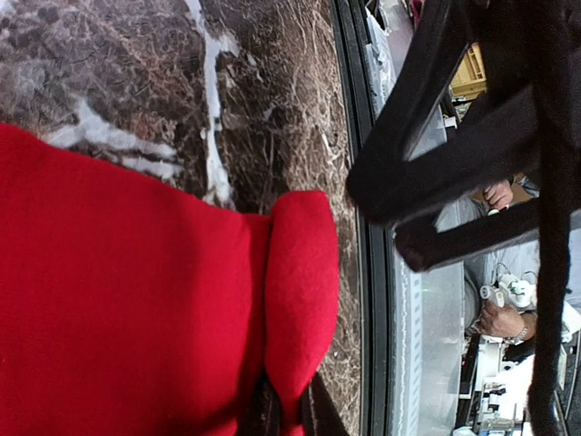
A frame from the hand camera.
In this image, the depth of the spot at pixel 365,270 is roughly 16.7 centimeters.
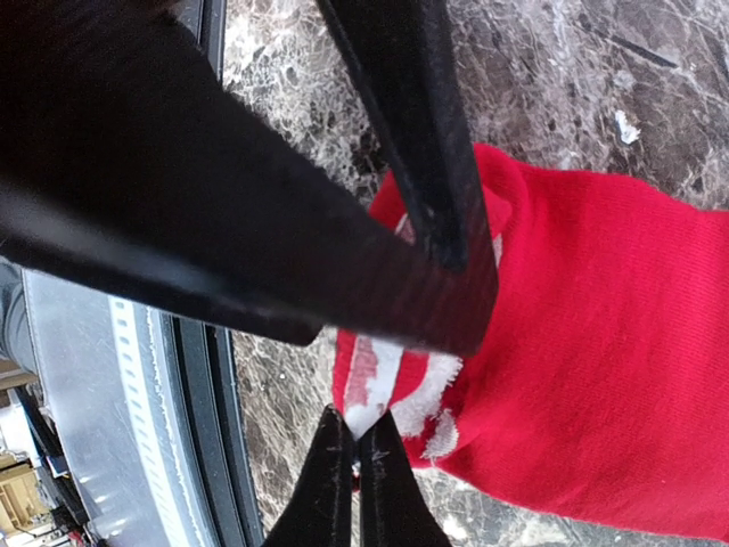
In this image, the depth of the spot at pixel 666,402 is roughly 6.3 centimeters.
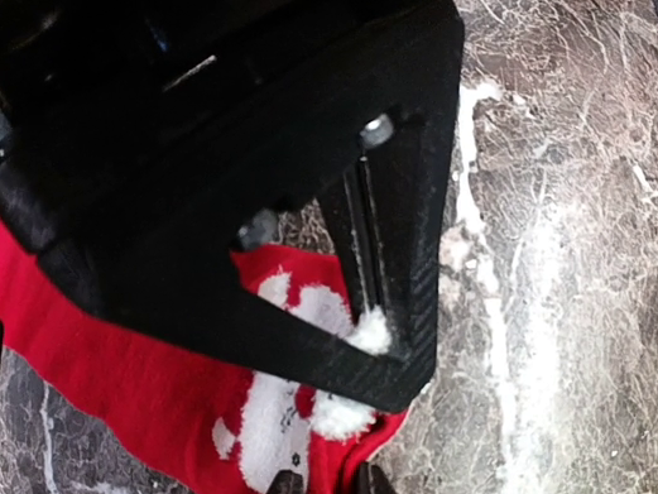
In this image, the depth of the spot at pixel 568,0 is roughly 16.2 centimeters.
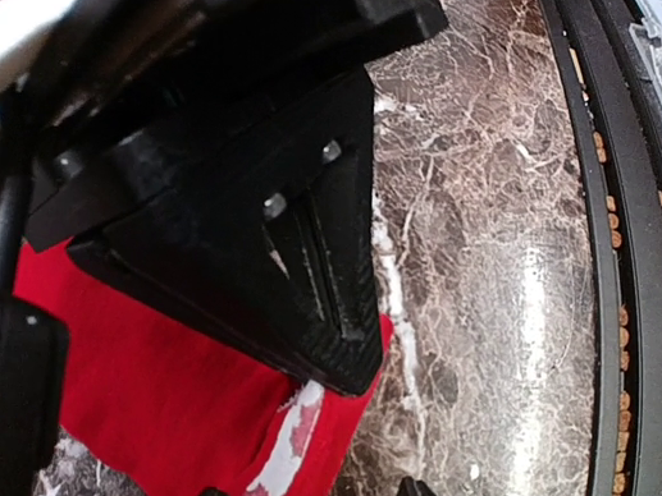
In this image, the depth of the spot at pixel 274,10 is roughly 5.1 centimeters.
